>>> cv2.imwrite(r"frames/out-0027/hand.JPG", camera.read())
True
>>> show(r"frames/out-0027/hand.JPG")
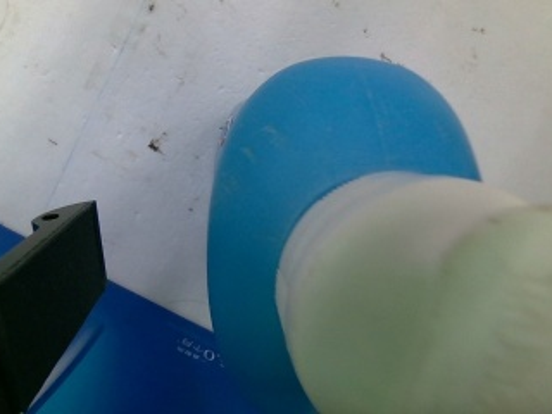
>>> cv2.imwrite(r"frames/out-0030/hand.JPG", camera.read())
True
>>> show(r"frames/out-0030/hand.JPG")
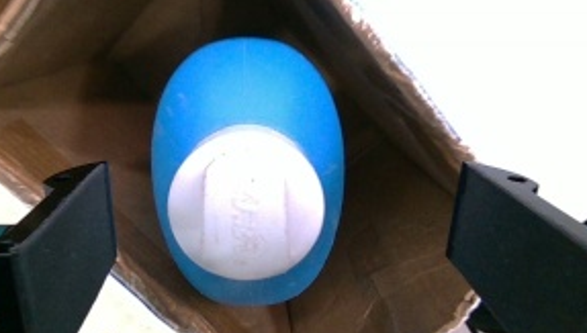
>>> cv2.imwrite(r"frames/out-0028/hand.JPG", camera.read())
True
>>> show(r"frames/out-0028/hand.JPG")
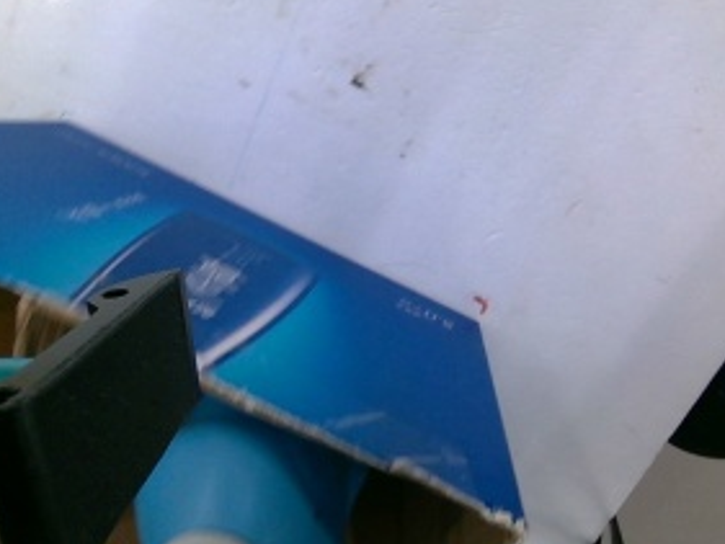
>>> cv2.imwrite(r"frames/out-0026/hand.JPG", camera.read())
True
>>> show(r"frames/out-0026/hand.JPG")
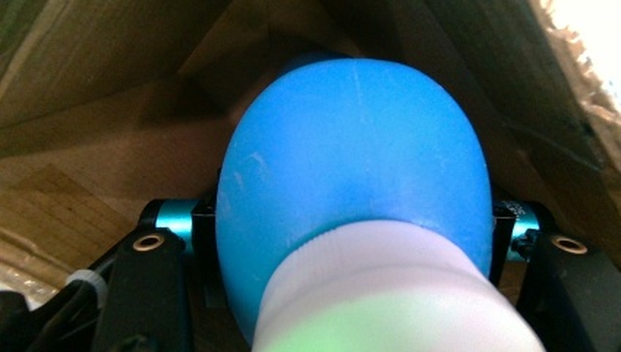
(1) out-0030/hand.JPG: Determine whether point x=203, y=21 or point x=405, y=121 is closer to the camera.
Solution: point x=405, y=121
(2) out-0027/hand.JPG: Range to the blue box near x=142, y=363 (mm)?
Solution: 171
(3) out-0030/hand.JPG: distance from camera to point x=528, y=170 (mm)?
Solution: 312
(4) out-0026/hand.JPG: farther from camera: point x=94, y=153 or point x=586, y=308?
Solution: point x=94, y=153
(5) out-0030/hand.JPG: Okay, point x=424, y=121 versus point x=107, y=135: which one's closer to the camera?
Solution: point x=424, y=121
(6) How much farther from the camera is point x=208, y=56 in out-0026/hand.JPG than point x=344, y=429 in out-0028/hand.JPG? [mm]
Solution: 40
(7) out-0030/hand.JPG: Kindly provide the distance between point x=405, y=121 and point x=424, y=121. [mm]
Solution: 26
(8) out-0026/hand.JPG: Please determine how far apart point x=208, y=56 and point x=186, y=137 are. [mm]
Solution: 73
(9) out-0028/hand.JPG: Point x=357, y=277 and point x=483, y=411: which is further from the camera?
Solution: point x=357, y=277
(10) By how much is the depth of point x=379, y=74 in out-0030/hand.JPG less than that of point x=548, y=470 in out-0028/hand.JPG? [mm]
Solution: 217
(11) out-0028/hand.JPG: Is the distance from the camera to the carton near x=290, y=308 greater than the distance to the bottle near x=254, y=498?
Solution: yes
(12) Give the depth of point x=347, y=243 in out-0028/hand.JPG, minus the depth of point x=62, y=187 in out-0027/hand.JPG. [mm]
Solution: 100
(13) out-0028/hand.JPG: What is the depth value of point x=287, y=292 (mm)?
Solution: 231
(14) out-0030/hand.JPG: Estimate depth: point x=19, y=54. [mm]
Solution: 120
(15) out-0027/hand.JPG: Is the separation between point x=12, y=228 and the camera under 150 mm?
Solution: no
